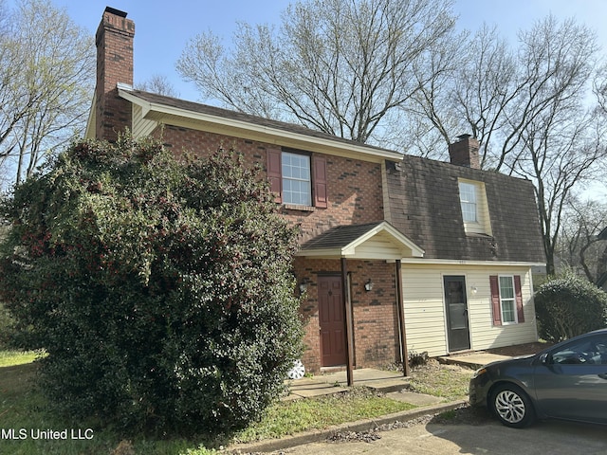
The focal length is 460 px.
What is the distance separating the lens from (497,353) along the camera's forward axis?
1352 cm

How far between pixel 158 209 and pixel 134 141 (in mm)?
1768

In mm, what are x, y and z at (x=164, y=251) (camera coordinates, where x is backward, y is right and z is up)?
(-5852, -1780, -310)

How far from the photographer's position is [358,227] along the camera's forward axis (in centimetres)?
1013

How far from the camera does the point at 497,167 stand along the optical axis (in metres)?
29.7

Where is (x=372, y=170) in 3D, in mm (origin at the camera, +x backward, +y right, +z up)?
(-12148, 1828, 1526)

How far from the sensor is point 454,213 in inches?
541

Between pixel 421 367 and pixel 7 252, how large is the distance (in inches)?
359

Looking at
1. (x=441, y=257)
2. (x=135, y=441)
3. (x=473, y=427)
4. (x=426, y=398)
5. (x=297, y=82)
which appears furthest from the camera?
(x=297, y=82)

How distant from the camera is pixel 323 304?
34.3 ft

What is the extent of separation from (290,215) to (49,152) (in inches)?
197

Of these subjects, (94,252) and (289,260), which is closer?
(94,252)

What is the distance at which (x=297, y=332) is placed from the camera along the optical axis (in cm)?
664

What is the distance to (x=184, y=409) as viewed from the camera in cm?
562

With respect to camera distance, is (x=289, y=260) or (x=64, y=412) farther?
(x=289, y=260)

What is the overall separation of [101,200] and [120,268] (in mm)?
886

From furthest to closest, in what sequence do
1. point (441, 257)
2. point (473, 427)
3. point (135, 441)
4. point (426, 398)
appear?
1. point (441, 257)
2. point (426, 398)
3. point (473, 427)
4. point (135, 441)

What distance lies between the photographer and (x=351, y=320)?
1083 centimetres

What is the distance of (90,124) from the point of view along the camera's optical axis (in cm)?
1265

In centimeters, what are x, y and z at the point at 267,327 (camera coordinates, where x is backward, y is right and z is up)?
(-632, -49, -138)

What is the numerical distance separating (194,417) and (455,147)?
542 inches

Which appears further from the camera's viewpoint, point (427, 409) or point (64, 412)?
point (427, 409)

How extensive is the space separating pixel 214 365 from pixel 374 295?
637 centimetres
